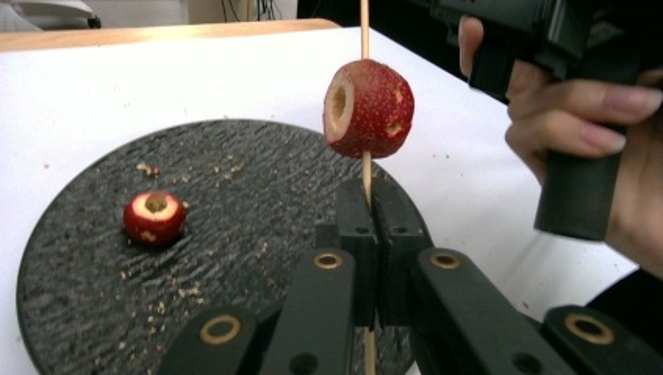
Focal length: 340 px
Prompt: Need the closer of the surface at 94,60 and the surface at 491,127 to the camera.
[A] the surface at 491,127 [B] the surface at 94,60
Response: [B] the surface at 94,60

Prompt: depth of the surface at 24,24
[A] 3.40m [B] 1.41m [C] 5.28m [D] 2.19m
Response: [B] 1.41m

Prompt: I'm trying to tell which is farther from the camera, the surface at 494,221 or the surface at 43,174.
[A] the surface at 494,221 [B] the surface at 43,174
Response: [A] the surface at 494,221

